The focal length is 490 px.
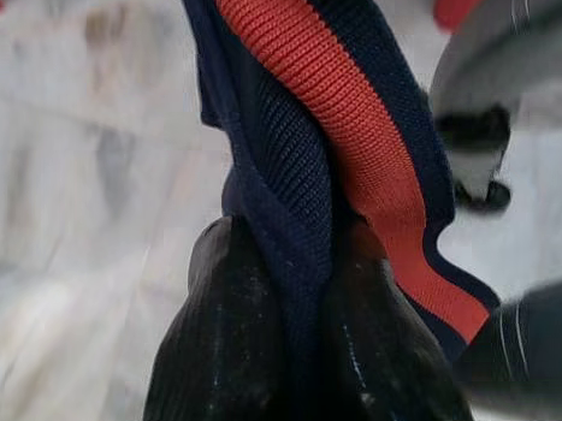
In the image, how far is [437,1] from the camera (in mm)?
924

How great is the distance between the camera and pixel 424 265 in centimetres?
11.7

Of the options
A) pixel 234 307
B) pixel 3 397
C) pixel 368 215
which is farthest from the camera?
pixel 3 397

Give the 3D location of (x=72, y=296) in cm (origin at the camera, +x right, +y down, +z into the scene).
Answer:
(-38.3, 15.8, 86.9)

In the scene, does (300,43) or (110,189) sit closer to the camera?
(300,43)

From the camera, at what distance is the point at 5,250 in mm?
900

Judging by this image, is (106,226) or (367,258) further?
(106,226)

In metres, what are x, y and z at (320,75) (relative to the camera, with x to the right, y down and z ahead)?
(0.006, -0.019, 0.069)

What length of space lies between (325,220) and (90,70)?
1013 millimetres

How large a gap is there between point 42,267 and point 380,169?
3.067 feet

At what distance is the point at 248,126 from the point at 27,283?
94.8 centimetres

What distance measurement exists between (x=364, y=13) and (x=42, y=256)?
37.47 inches

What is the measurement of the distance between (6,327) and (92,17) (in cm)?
64.5

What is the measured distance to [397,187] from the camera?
0.290ft

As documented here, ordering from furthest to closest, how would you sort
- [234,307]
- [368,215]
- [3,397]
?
1. [3,397]
2. [368,215]
3. [234,307]

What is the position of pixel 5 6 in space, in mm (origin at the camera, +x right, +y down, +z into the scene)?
(-602, -447, 1012)

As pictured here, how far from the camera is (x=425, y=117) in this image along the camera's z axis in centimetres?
7.9

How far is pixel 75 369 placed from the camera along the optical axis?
2.759 ft

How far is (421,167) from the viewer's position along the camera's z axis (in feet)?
0.282

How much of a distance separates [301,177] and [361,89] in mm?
15

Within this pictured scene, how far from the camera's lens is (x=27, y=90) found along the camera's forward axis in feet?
3.163

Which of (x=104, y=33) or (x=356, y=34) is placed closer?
(x=356, y=34)

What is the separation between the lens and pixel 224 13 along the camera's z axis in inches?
2.64
